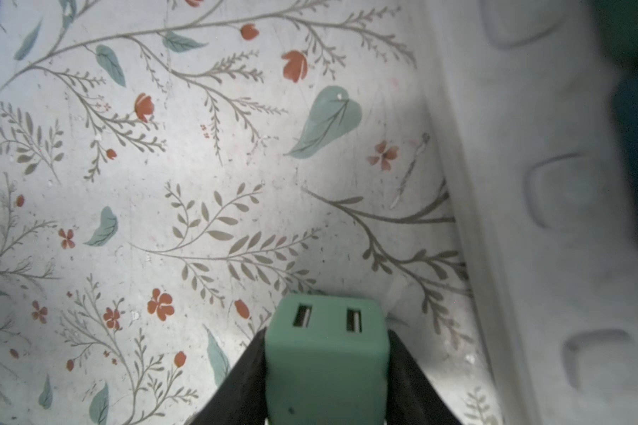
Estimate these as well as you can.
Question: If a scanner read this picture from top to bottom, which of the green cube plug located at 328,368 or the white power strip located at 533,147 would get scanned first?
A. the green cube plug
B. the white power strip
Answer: B. the white power strip

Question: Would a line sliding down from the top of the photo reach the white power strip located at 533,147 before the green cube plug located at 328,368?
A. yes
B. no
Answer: A. yes

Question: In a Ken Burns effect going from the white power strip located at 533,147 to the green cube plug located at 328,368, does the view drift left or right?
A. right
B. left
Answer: B. left

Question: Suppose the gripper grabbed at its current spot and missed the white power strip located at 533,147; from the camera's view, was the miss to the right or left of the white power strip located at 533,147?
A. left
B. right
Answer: A. left

